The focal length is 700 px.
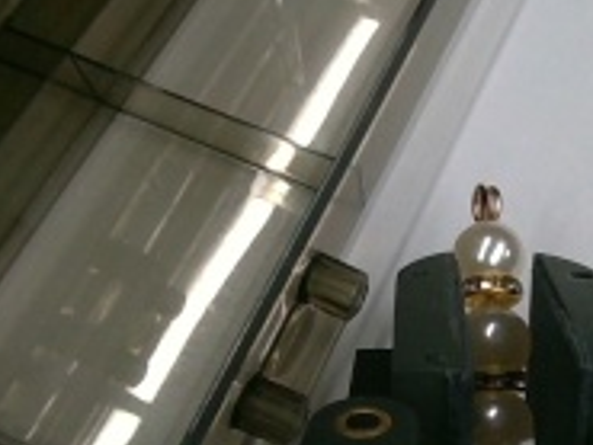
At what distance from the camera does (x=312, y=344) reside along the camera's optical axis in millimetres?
126

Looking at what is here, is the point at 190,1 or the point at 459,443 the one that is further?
the point at 190,1

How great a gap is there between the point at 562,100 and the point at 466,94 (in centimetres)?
2.3

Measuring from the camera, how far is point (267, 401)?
0.120 meters

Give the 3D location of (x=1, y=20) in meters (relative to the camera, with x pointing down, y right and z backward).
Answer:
(-0.035, -0.051, -0.138)

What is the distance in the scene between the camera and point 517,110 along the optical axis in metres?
0.159

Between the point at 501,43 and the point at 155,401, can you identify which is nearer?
the point at 155,401

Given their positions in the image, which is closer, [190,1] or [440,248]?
[440,248]

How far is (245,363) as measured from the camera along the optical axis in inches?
4.48

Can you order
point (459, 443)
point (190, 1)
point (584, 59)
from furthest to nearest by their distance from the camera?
point (190, 1) → point (584, 59) → point (459, 443)

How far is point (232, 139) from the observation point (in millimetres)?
164

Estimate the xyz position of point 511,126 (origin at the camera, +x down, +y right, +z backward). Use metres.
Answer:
(-0.022, 0.050, -0.157)

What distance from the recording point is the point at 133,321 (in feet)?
0.494

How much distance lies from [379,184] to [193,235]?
4.2 cm

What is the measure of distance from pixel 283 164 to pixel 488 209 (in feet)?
0.229

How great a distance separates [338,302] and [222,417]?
0.094 ft

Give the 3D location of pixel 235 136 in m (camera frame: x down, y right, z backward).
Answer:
(-0.019, -0.013, -0.164)

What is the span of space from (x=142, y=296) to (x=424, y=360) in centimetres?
8.9

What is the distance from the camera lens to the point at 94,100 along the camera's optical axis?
0.561 feet

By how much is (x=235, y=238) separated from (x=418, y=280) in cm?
6.8

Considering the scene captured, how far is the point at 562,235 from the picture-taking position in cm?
14.4

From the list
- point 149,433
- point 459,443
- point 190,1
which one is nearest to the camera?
point 459,443

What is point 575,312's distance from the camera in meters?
0.080
